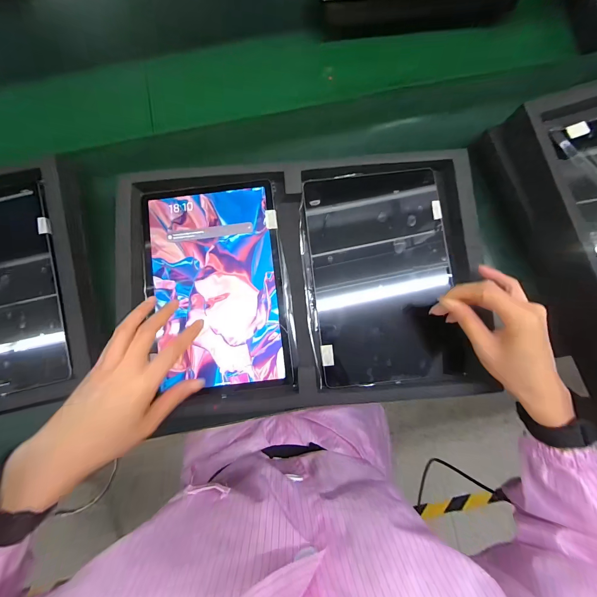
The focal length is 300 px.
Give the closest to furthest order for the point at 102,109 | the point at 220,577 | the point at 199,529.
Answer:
the point at 220,577 → the point at 199,529 → the point at 102,109

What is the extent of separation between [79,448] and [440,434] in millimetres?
1132

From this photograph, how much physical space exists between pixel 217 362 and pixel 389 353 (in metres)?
0.20

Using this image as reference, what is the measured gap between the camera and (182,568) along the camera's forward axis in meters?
0.20

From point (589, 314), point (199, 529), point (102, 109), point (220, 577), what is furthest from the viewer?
point (102, 109)

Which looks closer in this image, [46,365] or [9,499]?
[9,499]

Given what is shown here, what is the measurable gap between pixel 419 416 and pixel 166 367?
105.3cm

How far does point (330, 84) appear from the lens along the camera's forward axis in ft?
1.88

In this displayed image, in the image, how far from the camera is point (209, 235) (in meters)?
0.37

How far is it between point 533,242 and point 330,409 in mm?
378

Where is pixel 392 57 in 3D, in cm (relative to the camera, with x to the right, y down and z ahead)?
(16.3, -41.8, 51.5)

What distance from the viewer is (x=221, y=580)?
0.656 ft

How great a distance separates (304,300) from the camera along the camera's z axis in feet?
1.19

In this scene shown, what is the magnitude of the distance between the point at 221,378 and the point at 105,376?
12.7 centimetres

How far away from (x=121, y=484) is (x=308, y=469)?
363 millimetres

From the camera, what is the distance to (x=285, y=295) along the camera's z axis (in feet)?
1.18

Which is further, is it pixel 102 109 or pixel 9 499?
pixel 102 109

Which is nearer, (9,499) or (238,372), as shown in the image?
(9,499)

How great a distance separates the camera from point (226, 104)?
1.842 feet

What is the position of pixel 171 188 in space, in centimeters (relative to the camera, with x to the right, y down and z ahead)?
(-16.4, -14.3, 38.6)

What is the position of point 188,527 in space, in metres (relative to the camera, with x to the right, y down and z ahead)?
(-0.086, 0.180, 0.234)

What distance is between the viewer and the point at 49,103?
384mm

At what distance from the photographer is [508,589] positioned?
231mm
